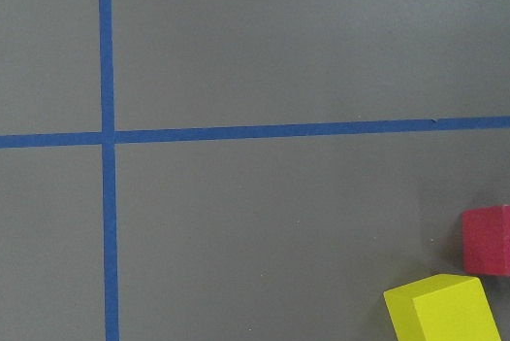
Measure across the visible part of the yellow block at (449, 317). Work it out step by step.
True size ≈ 6.8 cm
Endpoints: (396, 336), (487, 305)
Apparent size = sqrt((487 - 396)^2 + (336 - 305)^2) = 96 px
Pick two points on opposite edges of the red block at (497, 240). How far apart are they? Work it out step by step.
True size ≈ 4.8 cm
Endpoints: (497, 206), (497, 274)
Apparent size = 274 - 206 = 68 px
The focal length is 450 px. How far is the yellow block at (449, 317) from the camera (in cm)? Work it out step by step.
Depth = focal length * true size / apparent size = 450 * 6.8 / 96 = 31.9 cm
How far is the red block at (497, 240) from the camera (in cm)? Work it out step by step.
Depth = focal length * true size / apparent size = 450 * 4.8 / 68 = 31.8 cm
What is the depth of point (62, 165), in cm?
35.2
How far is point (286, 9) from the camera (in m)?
0.38
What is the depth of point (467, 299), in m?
0.31
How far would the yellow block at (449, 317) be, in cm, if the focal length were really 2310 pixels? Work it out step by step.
Depth = focal length * true size / apparent size = 2310 * 6.8 / 96 = 163.6 cm
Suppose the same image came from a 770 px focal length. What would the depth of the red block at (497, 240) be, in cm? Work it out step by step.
Depth = focal length * true size / apparent size = 770 * 4.8 / 68 = 54.4 cm
